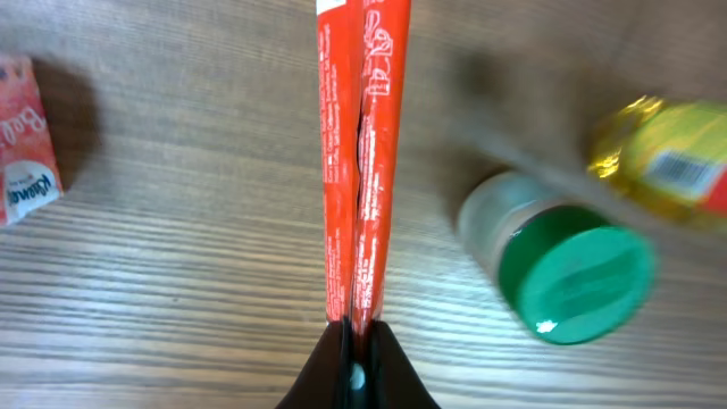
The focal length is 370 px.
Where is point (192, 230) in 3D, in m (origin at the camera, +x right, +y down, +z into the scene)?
(-0.102, 0.016, 0.225)

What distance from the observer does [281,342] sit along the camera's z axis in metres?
0.265

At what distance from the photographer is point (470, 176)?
230 millimetres

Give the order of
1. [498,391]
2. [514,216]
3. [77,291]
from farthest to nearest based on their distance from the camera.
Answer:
1. [498,391]
2. [77,291]
3. [514,216]

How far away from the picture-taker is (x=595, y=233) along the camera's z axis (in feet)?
0.513

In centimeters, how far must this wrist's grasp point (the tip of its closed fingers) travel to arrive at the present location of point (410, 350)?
20.5

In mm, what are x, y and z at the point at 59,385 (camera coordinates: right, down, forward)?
(-214, 129, 260)

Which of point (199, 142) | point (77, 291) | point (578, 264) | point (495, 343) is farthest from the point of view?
point (495, 343)

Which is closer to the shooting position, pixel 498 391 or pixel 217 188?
pixel 217 188

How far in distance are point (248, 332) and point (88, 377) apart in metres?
0.120

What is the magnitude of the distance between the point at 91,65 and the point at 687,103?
0.340 m

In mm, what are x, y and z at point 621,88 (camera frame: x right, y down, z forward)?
(157, -69, 218)

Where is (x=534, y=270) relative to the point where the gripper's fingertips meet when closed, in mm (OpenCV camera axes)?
(77, -5, 66)

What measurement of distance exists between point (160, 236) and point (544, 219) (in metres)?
0.215

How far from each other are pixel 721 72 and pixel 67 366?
0.465 meters

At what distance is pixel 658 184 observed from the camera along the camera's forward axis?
7.80 inches

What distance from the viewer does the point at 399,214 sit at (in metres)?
0.235

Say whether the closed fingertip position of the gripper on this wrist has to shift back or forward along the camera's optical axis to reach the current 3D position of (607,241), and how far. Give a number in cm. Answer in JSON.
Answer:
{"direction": "forward", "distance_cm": 6.3}

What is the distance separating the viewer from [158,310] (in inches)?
9.62

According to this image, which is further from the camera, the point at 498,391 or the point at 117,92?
the point at 498,391

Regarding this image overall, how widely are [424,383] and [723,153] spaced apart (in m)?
0.240

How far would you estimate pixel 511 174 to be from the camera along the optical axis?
0.725 ft

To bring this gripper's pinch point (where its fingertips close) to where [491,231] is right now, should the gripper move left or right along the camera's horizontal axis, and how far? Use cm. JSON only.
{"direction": "right", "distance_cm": 7.0}

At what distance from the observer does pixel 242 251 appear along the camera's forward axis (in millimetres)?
234

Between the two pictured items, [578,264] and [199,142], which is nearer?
[578,264]

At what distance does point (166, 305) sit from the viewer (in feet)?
0.798

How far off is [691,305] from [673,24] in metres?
0.220
